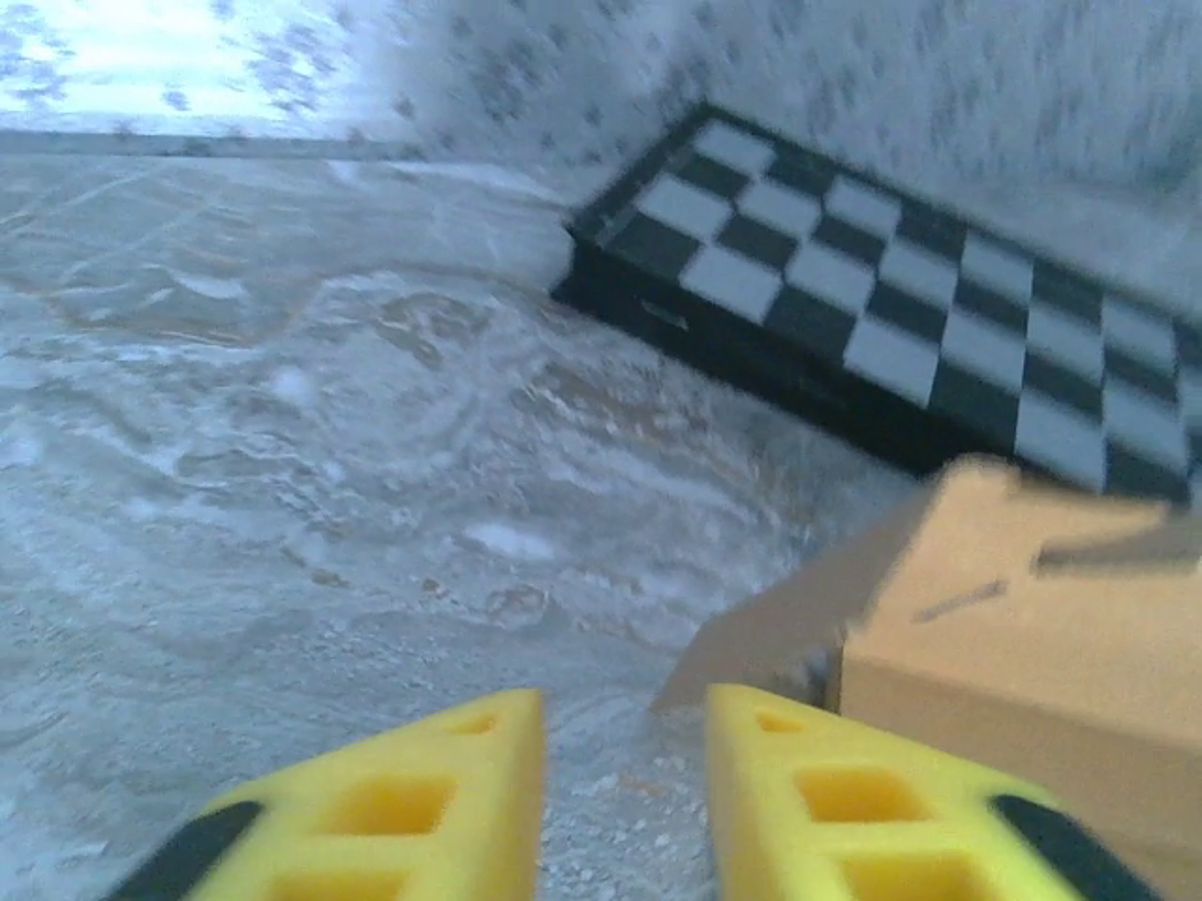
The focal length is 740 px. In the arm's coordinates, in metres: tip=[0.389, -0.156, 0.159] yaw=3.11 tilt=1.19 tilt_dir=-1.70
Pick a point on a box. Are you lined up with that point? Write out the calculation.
Box: at (1024, 601)
Spot straight below the gripper: below the image
Error right in the image ~ 0.069 m
Error up in the image ~ 0.028 m
Image right, in the arm's axes = (cos(yaw), sin(yaw)) = (cos(3.11), sin(3.11)) = (-1.000, 0.032)
Image up, in the arm's axes = (-sin(yaw), cos(yaw)) = (-0.032, -1.000)
Move = error right * image right + error up * image up = 0.069 * (-1.000, 0.032) + 0.028 * (-0.032, -1.000) = (-0.070, -0.026) m
Goal = tip + move = (0.389, -0.156) + (-0.070, -0.026) = (0.319, -0.182) m
Distance to move = sqrt((-0.070)**2 + (-0.026)**2) = 0.075 m
Lined up (within 0.02 m)? 0.075 >= 0.02, so no
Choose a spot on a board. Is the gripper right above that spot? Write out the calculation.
Board: at (883, 301)
Spot straight below the gripper: below the image
Error right in the image ~ 0.153 m
Error up in the image ~ 0.256 m
Image right, in the arm's axes = (cos(yaw), sin(yaw)) = (cos(3.11), sin(3.11)) = (-1.000, 0.032)
Image up, in the arm's axes = (-sin(yaw), cos(yaw)) = (-0.032, -1.000)
Move = error right * image right + error up * image up = 0.153 * (-1.000, 0.032) + 0.256 * (-0.032, -1.000) = (-0.161, -0.251) m
Goal = tip + move = (0.389, -0.156) + (-0.161, -0.251) = (0.228, -0.407) m
Distance to move = sqrt((-0.161)**2 + (-0.251)**2) = 0.298 m
Lined up (within 0.02 m)? 0.298 >= 0.02, so no
